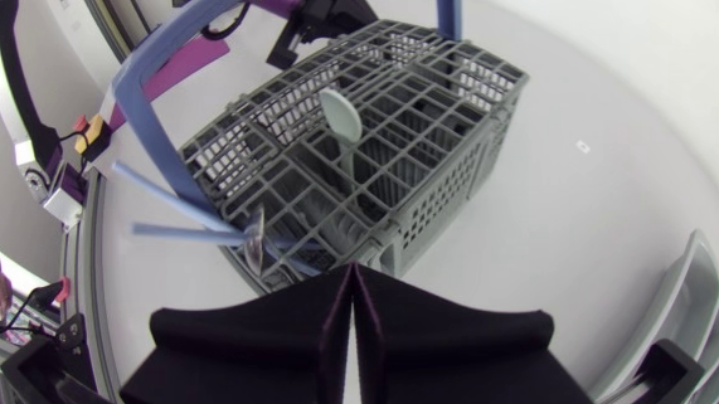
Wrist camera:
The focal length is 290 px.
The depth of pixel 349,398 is 0.182 meters.
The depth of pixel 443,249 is 0.235 meters.
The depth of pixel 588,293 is 0.188 meters.
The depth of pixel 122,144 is 0.412 meters.
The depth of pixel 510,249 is 0.225 meters.
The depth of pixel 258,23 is 0.576 meters.
